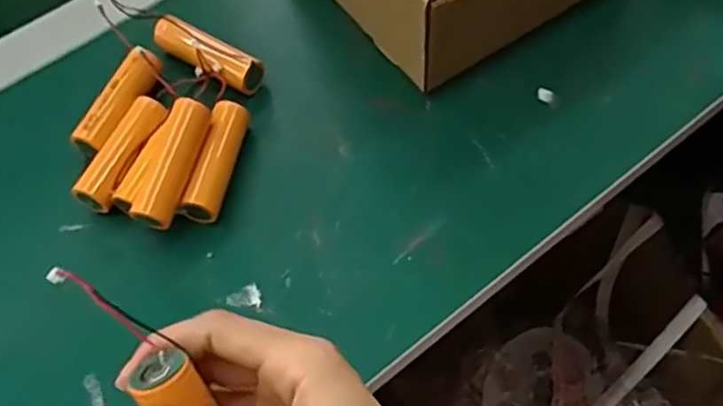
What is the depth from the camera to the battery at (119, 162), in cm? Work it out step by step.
Edge pixels: (153, 99), (87, 203)
True size across the line of sight ≈ 7.3 cm
Apparent size = sqrt((153 - 87)^2 + (203 - 99)^2) = 123 px
Focal length ≈ 660 px
Depth = focal length * true size / apparent size = 660 * 7.3 / 123 = 39.2 cm
